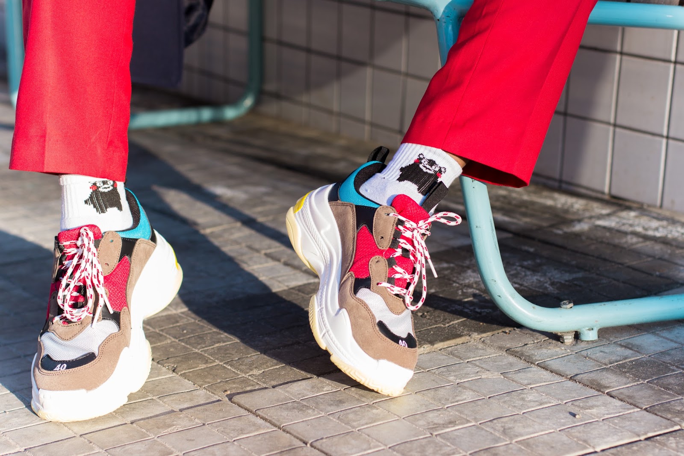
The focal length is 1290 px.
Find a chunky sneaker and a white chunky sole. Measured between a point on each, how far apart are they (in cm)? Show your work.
Chunky sneaker: at (366, 273), depth ≈ 148.7 cm
White chunky sole: at (326, 306), depth ≈ 149.2 cm
Offset in the image plane ≈ 6.0 cm
Depth offset = 149.2 - 148.7 = 0.5 cm
Straight-line distance = sqrt(offset in the image plane^2 + depth offset^2) = sqrt(6.0^2 + 0.5^2) = 6.0 cm
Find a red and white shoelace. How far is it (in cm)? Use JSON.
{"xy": [415, 255], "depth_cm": 150.0}
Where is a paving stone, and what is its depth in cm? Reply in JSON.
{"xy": [599, 435], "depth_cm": 138.6}
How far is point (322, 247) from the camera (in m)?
1.56
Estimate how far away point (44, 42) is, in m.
1.46
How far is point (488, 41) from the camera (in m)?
1.46
